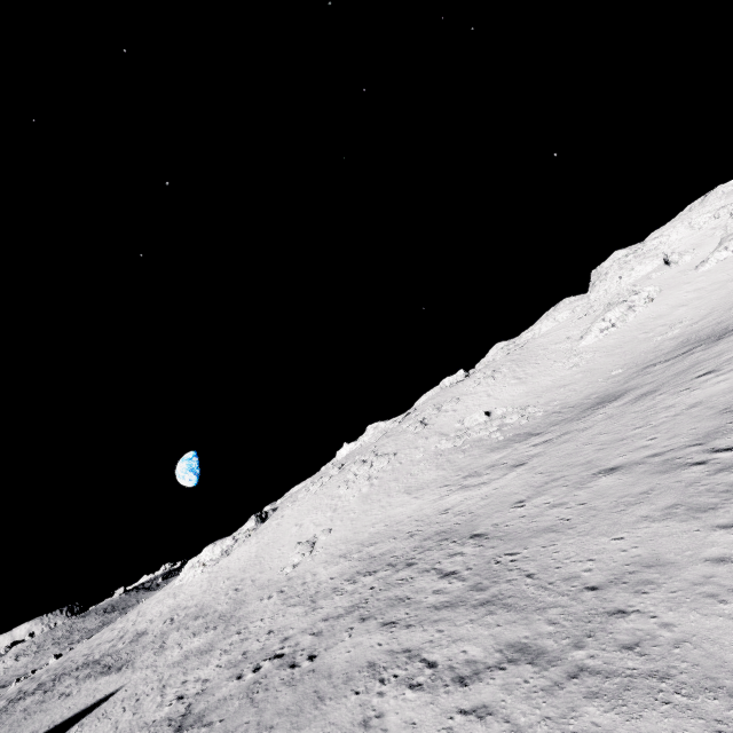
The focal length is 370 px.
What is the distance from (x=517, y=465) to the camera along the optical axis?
24.4m

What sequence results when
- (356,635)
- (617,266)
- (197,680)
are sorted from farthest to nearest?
(617,266), (197,680), (356,635)

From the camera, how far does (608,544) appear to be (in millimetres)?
11648

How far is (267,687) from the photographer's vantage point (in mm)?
14414

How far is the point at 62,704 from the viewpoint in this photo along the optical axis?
86.6 ft

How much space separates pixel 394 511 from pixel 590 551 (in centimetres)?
2008

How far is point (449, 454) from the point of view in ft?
116

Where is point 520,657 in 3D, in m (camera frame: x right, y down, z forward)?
(3.89, 7.37, 9.27)

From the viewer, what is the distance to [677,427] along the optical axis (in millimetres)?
16594

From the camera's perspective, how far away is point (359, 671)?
12.1 meters

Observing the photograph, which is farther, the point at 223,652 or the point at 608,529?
the point at 223,652

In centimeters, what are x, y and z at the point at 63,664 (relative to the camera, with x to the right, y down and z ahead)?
(-3415, 3363, 4131)

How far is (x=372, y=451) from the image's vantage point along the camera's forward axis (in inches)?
1842

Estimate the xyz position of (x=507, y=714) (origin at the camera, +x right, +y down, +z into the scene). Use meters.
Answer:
(3.08, 7.56, 7.97)

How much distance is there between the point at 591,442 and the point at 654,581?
1240 centimetres

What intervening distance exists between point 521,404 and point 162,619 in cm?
4258

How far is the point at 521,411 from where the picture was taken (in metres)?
35.9

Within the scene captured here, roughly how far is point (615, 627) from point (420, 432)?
1428 inches

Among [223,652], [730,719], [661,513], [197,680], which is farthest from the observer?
[223,652]

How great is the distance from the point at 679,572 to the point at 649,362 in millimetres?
28033

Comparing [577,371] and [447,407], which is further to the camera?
[447,407]

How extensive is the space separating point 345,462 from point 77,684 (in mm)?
33107
